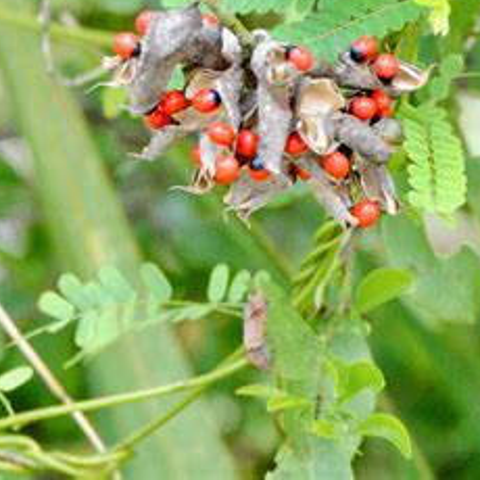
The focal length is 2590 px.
Q: For my lab report, what is the width of the dried brown seed pod near (318, 111)?
A: 1 centimeter
Q: Of the two, the curled pod husk near (272, 99) and the thin twig near (13, 326), which is closest to the camera?
1) the curled pod husk
2) the thin twig
A: 1) the curled pod husk
Q: If you measured straight from the curled pod husk near (272, 99) to the dried brown seed pod near (318, 111) with a ruler, what would you get?
A: 1 centimeter
Q: Guess the length of the curled pod husk near (272, 99).
A: 3 centimeters
